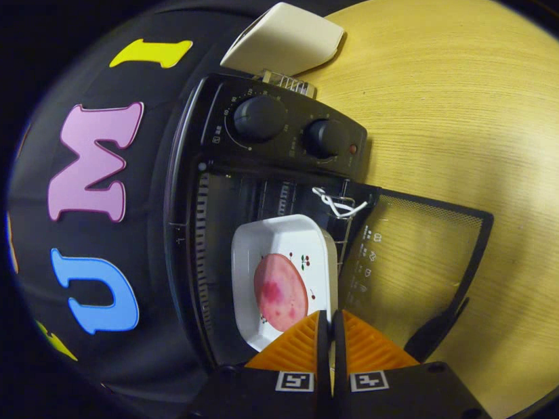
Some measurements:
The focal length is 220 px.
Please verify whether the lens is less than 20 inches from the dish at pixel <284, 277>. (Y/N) Y.
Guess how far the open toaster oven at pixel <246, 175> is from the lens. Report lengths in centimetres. 16.5 centimetres.
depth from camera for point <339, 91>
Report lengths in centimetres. 26.1 centimetres.
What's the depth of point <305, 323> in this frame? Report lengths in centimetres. 11.9 centimetres.
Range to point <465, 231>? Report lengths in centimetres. 14.0 centimetres.
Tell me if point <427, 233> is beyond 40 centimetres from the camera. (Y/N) N.
